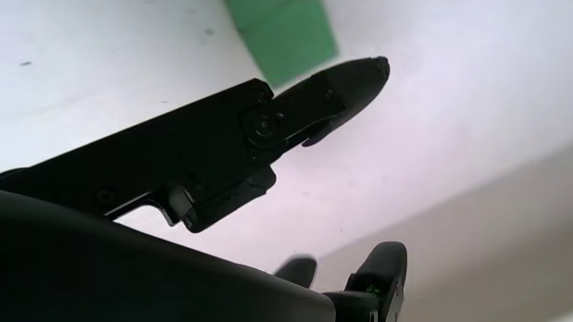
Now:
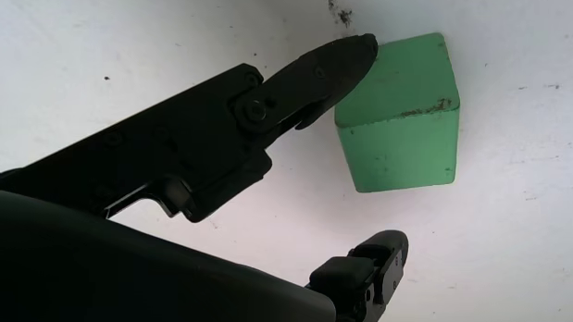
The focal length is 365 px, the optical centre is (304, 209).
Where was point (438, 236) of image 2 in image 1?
[354, 128]
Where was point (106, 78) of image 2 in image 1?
[23, 64]
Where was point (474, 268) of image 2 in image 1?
[394, 150]
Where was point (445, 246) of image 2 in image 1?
[364, 136]
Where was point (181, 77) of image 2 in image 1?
[92, 42]
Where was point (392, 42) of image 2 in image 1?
out of view
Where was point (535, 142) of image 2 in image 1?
[390, 12]
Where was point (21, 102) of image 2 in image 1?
out of view
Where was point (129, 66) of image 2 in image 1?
[41, 45]
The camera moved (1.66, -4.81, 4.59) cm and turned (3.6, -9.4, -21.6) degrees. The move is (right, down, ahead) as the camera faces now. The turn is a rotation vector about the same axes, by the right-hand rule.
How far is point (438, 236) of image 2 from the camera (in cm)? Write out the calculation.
Same point in image 1: (354, 128)
Lens distortion: small
With the camera's turn undone = (354, 128) rotated by (-3.6, 9.4, 21.6) degrees = (438, 185)
Parallax in y = 185 − 236 = -51 px
Pixels from centre = 185 − 209 = -24 px
Depth = (focal length × move down − pixels from centre × move ahead) / parallax = (365 × (-4.81) − (-24) × 4.59) / (-51) = (-1755.65 − (-110.16)) / (-51) = -1645.49 / (-51) = 32.3 cm
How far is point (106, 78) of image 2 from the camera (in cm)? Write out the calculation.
Same point in image 1: (23, 64)
Lens distortion: small
With the camera's turn undone = (23, 64) rotated by (-3.6, 9.4, 21.6) degrees = (171, 29)
Parallax in x = 171 − 106 = 65 px
Pixels from centre = 171 − 304 = -133 px
Depth = (focal length × move right − pixels from centre × move ahead) / parallax = (365 × 1.66 − (-133) × 4.59) / 65 = (605.9 − (-610.47)) / 65 = 1216.37 / 65 = 18.7 cm
